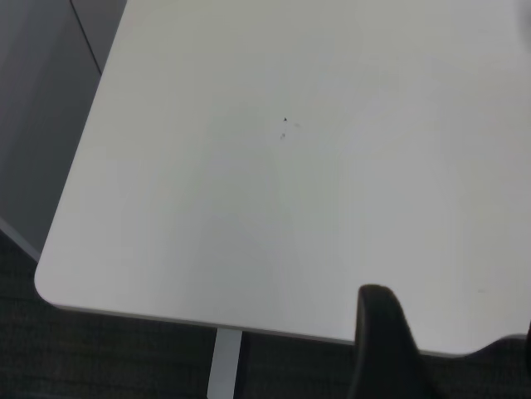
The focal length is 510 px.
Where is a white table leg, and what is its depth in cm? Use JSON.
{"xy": [224, 369], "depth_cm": 134.8}
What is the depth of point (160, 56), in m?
0.617
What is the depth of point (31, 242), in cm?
98.1
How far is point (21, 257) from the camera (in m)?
1.511
